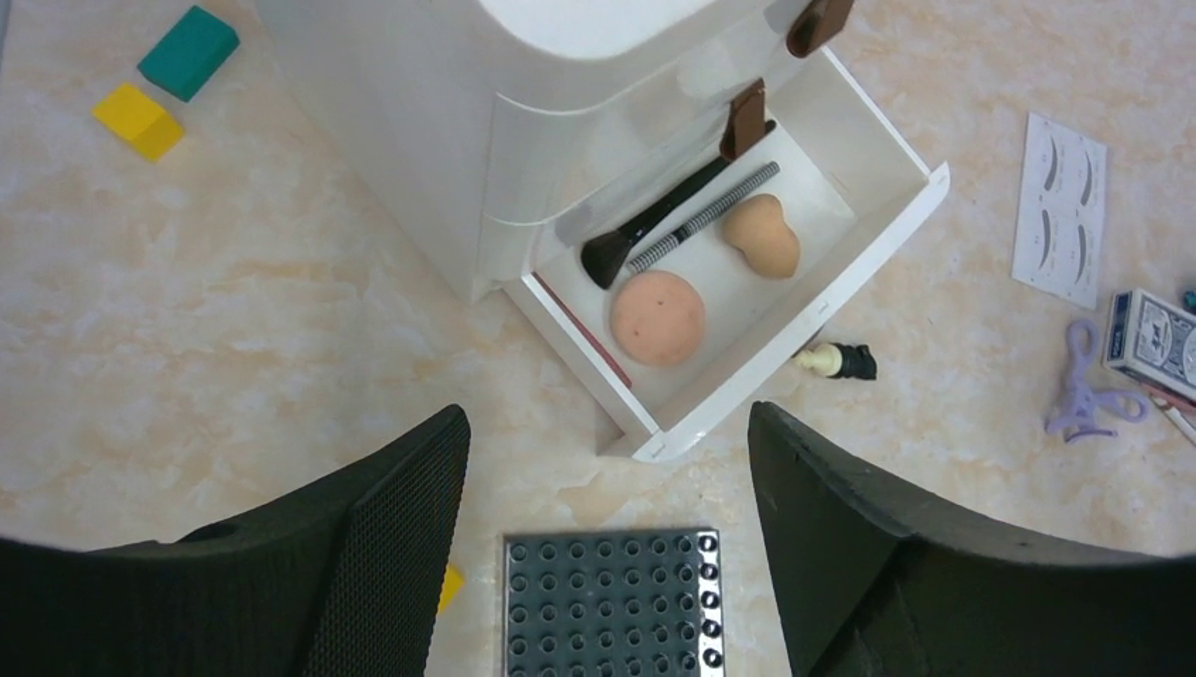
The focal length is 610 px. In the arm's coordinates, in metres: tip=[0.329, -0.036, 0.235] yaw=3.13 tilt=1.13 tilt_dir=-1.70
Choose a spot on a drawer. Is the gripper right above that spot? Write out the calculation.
Drawer: at (858, 189)
Going straight down, the gripper lands at: (522, 459)
Error right in the picture ≈ 0.219 m
Error up in the picture ≈ 0.181 m
Picture right, in the arm's axes = (cos(yaw), sin(yaw)) = (cos(3.13), sin(3.13)) = (-1.000, 0.012)
Picture up, in the arm's axes = (-sin(yaw), cos(yaw)) = (-0.012, -1.000)
Move = error right × picture right + error up × picture up = 0.219 × (-1.000, 0.012) + 0.181 × (-0.012, -1.000) = (-0.221, -0.178) m
New position = tip + move = (0.329, -0.036) + (-0.221, -0.178) = (0.108, -0.214) m
Length of the move = √((-0.221)² + (-0.178)²) = 0.284 m
Lined up (within 0.02 m)? 0.284 ≥ 0.02, so no
